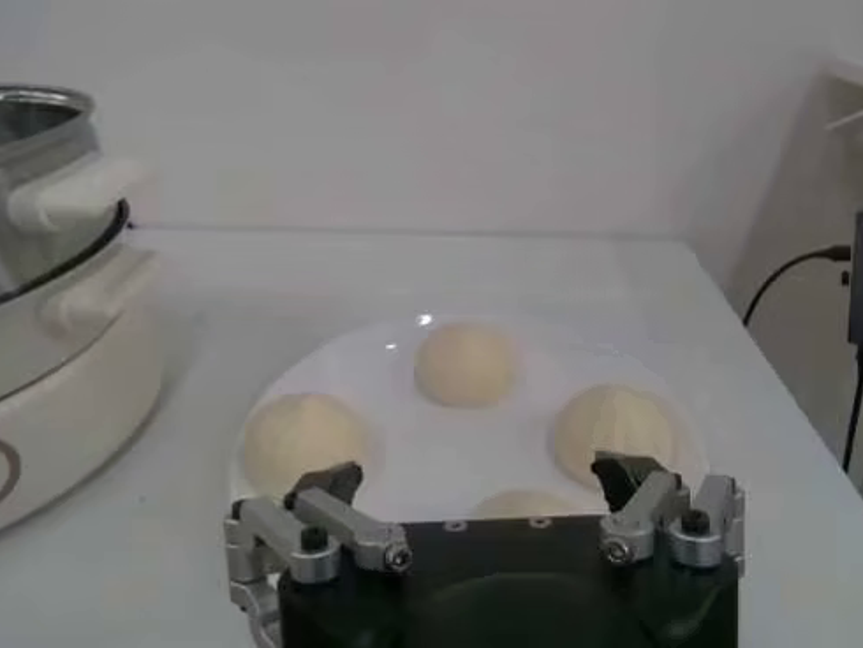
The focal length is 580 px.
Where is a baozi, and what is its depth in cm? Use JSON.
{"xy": [469, 365], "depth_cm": 48.5}
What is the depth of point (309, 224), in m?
0.752
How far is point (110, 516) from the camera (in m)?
0.364
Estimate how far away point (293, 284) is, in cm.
62.8
